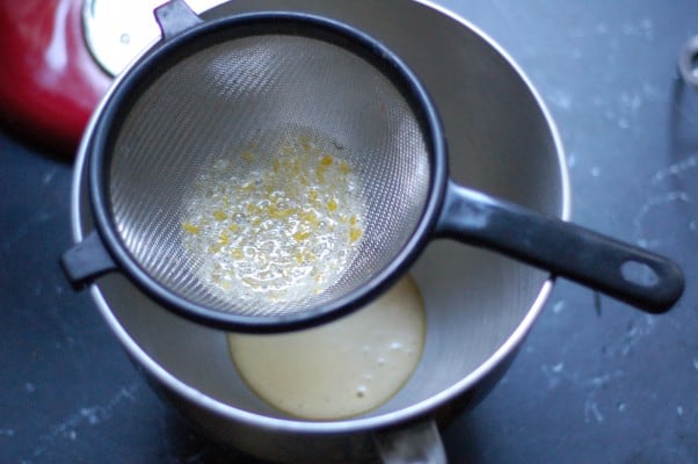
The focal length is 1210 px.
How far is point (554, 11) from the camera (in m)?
0.79
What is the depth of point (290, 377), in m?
0.68
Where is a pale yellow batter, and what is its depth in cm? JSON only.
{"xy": [337, 359], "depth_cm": 68.7}
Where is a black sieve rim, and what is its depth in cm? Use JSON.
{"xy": [247, 29], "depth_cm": 61.7}
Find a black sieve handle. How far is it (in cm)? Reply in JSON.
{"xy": [561, 249], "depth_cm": 54.2}
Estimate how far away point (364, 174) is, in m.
0.69
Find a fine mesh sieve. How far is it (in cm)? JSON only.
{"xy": [246, 143], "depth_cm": 69.4}
